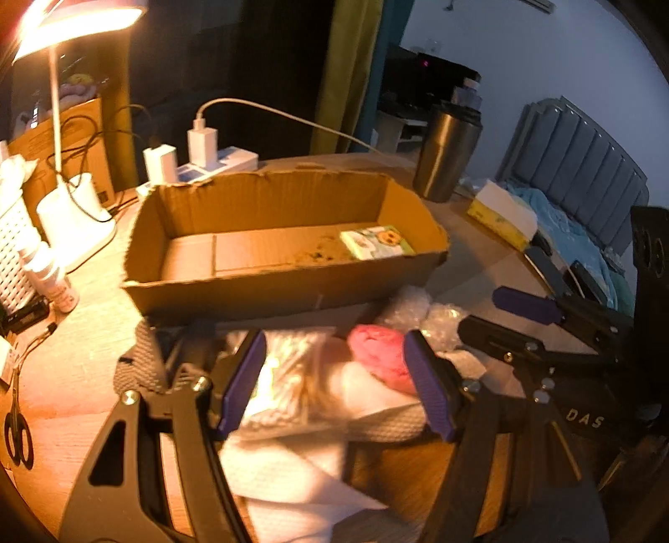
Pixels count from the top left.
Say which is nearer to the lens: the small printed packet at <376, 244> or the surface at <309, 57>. The small printed packet at <376, 244> is closest.
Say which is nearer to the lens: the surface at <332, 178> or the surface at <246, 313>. The surface at <246, 313> is closest.
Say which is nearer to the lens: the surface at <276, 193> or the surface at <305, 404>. The surface at <305, 404> is closest.
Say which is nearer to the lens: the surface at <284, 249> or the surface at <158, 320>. The surface at <158, 320> is closest.
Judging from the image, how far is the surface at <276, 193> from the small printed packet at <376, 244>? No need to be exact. The distance is about 11cm.
